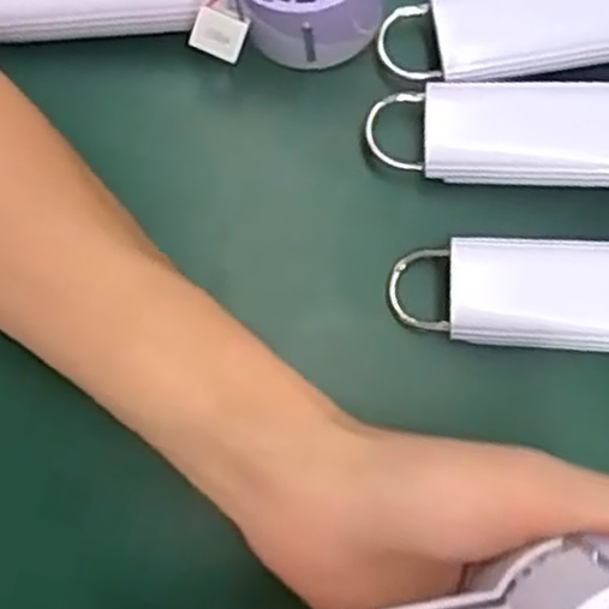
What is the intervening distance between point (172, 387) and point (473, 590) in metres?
0.108

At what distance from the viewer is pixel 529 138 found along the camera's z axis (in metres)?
0.356

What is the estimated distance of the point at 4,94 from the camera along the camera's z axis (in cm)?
31.2

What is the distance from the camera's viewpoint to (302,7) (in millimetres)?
319

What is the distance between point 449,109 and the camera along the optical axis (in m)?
0.357

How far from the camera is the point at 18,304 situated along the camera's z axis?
0.303m

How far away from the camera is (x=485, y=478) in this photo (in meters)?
0.275

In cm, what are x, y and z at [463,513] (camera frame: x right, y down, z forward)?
(4.4, 5.9, 27.4)

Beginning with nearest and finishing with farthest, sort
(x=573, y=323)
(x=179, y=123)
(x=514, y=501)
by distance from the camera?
(x=514, y=501) → (x=573, y=323) → (x=179, y=123)

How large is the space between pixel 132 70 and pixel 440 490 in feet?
0.742

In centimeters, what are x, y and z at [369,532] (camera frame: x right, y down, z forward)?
(1.8, 6.7, 28.2)

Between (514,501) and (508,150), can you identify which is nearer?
(514,501)

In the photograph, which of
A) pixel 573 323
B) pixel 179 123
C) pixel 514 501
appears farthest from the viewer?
pixel 179 123

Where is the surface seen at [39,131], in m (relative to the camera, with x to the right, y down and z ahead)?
(-0.099, -0.064, 0.312)

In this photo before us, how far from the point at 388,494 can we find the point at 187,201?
0.174 meters

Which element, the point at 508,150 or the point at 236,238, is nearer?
the point at 508,150

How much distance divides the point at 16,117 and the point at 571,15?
0.223m

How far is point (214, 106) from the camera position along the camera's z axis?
1.275 ft

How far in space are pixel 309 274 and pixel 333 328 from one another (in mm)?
26

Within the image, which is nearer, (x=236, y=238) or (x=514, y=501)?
(x=514, y=501)

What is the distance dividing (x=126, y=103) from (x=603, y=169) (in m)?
0.202

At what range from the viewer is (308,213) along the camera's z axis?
393 millimetres

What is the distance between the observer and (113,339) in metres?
0.294
